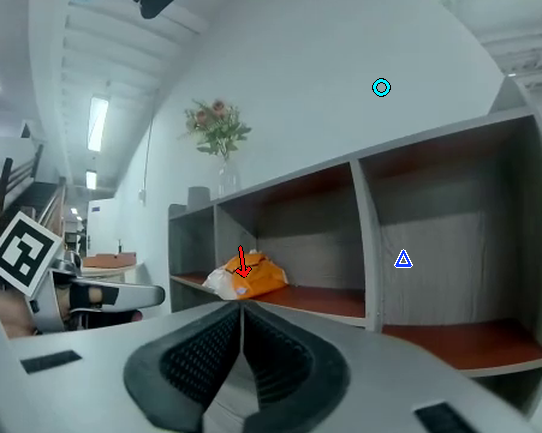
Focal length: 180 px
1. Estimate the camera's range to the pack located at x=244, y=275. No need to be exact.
34 cm
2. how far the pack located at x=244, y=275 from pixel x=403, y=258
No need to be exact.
29 cm
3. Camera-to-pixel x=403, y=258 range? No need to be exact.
28 cm
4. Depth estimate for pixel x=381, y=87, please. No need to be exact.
31 cm
